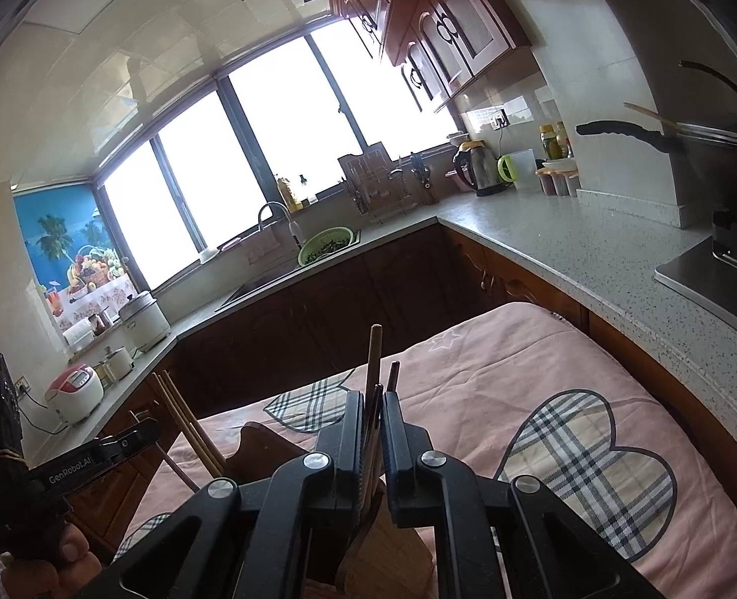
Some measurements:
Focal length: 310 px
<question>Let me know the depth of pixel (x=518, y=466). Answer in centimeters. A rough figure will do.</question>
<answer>22 centimeters</answer>
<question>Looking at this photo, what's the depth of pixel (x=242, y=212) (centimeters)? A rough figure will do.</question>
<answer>177 centimeters</answer>
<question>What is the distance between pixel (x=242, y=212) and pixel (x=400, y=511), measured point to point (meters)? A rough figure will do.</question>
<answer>1.98 meters</answer>
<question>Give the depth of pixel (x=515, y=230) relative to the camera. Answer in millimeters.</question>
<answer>629 millimeters</answer>
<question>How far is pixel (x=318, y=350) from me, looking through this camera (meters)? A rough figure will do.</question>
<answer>1.37 meters</answer>
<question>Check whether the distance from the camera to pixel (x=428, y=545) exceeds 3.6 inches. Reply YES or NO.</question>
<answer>YES</answer>
